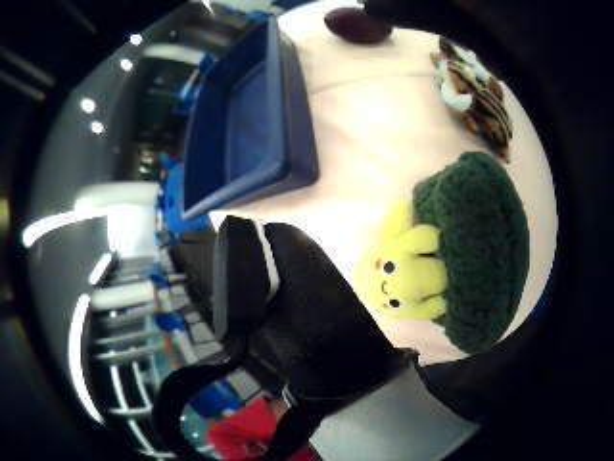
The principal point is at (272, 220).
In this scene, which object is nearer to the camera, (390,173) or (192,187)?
(390,173)

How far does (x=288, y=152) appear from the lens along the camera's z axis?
8.8 centimetres

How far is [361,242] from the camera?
142 millimetres

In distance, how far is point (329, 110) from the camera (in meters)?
0.15

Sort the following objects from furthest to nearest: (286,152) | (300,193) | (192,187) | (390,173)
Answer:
(192,187)
(300,193)
(390,173)
(286,152)

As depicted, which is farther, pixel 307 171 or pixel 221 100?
pixel 221 100

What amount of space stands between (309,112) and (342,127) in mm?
50

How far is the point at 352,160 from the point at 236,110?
29.0 centimetres

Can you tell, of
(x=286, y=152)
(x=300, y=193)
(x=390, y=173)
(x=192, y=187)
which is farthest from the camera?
(x=192, y=187)

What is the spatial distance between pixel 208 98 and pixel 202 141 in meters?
0.13

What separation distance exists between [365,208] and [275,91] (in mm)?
136

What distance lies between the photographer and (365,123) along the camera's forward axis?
0.420ft

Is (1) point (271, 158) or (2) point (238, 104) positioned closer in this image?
(1) point (271, 158)

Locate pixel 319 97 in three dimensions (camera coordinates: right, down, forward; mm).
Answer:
(62, -167, 157)

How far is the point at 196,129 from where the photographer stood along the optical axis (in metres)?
0.27

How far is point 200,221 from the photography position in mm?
710

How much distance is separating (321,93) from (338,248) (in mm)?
204

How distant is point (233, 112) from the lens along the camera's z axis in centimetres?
29.8

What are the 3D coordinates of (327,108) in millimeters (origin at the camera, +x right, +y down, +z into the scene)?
(69, -143, 153)

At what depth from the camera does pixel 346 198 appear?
0.15m

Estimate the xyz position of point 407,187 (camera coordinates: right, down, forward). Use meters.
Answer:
(0.129, -0.032, 0.109)

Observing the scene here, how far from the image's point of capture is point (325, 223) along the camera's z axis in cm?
17.0

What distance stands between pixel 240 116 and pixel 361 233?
31.8 cm
